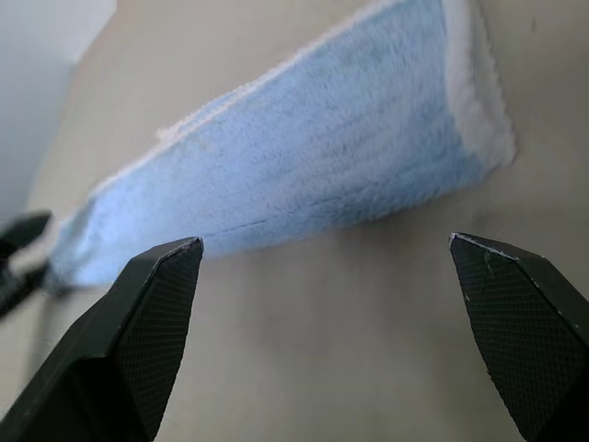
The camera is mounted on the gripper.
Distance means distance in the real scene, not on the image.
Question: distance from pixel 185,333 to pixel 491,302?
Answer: About 73 millimeters

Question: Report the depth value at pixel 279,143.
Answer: About 150 millimeters

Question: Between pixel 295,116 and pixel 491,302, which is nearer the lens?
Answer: Pixel 491,302

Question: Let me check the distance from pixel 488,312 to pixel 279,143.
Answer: About 99 millimeters

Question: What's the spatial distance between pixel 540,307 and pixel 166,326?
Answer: About 73 millimeters

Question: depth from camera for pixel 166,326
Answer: About 75 millimeters

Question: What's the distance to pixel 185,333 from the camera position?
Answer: About 91 millimeters

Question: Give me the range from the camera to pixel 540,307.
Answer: About 65 millimeters

